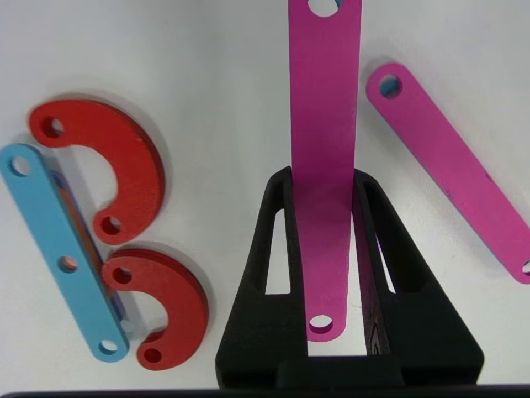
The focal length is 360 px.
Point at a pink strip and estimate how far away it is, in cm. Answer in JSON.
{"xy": [407, 108], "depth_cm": 15.1}
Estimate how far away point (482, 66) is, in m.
0.155
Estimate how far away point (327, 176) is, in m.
0.121
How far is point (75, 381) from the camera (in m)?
0.210
